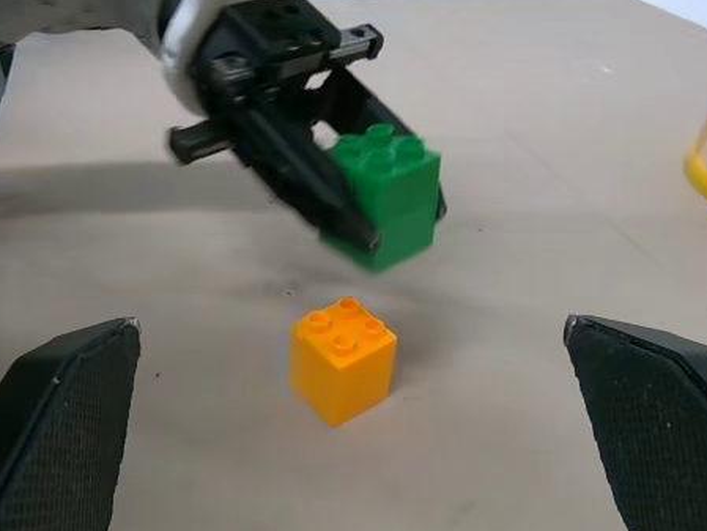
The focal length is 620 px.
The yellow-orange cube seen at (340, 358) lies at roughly 24.3 centimetres from the camera.
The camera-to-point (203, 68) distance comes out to 22.3 centimetres.
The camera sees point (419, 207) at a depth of 24.5 centimetres.
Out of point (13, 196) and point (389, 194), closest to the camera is point (389, 194).
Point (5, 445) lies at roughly 6.0 centimetres from the camera.
